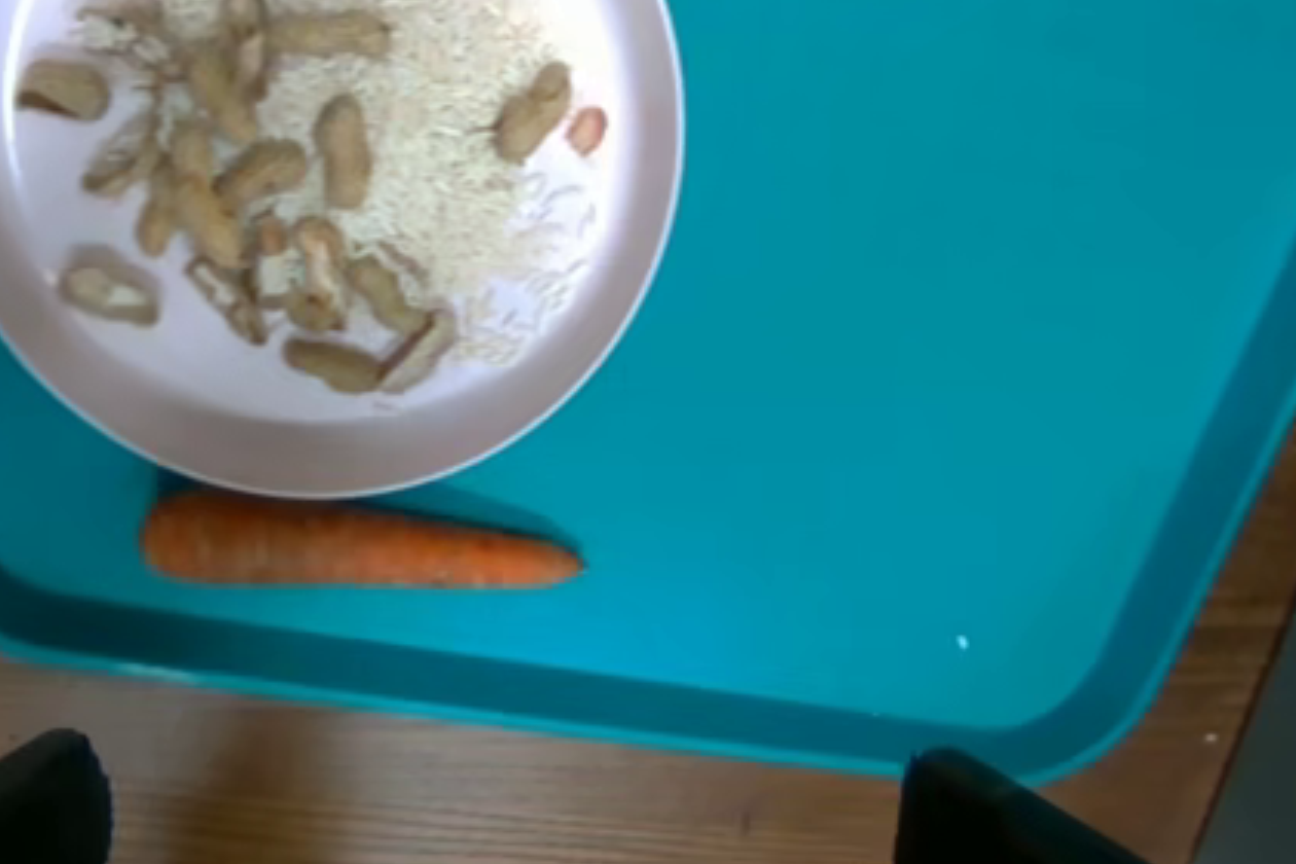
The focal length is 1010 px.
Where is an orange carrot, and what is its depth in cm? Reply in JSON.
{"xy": [217, 538], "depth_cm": 27.4}
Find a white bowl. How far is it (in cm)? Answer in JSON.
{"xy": [189, 396], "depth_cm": 27.8}
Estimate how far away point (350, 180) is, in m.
0.251
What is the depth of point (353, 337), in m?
0.279
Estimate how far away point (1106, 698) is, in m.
0.355
